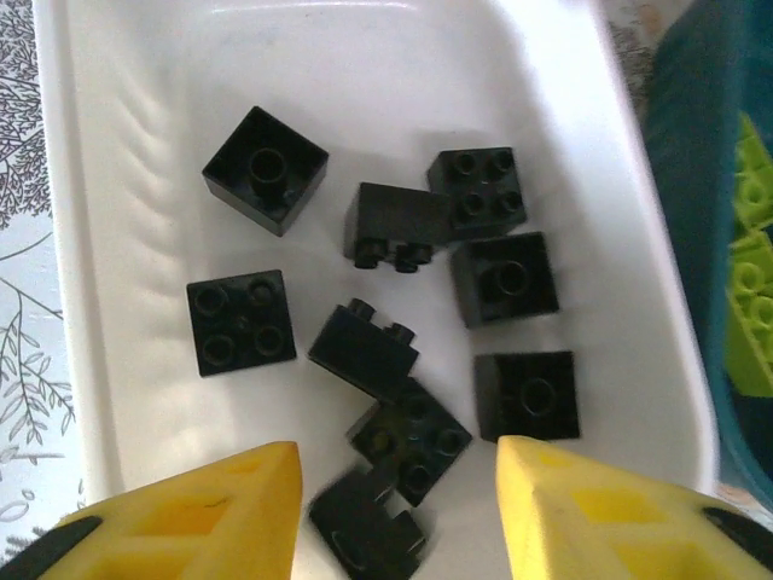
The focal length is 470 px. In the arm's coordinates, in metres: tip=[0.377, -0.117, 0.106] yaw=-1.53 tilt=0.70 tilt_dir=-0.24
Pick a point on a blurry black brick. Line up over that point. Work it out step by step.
Blurry black brick: at (362, 527)
Where the gripper would land: (352, 435)
Gap right in the image: about 0.004 m
Gap up in the image: about -0.029 m
Image right, in the arm's axes = (cos(yaw), sin(yaw)) = (cos(-1.53), sin(-1.53)) = (0.041, -0.999)
Image up, in the arm's axes = (-sin(yaw), cos(yaw)) = (0.999, 0.041)
Move = gap right * image right + gap up * image up = 0.004 * (0.041, -0.999) + (-0.029) * (0.999, 0.041) = (-0.029, -0.005) m
New position = tip + move = (0.377, -0.117) + (-0.029, -0.005) = (0.348, -0.122) m
Distance to move = sqrt((-0.029)^2 + (-0.005)^2) = 0.029 m
Lined up to begin with (within 0.02 m)? 0.029 >= 0.02, so no
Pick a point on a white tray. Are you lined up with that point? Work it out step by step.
White tray: at (133, 110)
Where the gripper would land: (352, 435)
Gap right in the image: about -0.076 m
Gap up in the image: about 0.108 m
Image right, in the arm's axes = (cos(yaw), sin(yaw)) = (cos(-1.53), sin(-1.53)) = (0.041, -0.999)
Image up, in the arm's axes = (-sin(yaw), cos(yaw)) = (0.999, 0.041)
Move = gap right * image right + gap up * image up = -0.076 * (0.041, -0.999) + 0.108 * (0.999, 0.041) = (0.105, 0.080) m
New position = tip + move = (0.377, -0.117) + (0.105, 0.080) = (0.482, -0.037) m
Distance to move = sqrt(0.105^2 + 0.080^2) = 0.132 m
Lined up (within 0.02 m)? 0.132 >= 0.02, so no
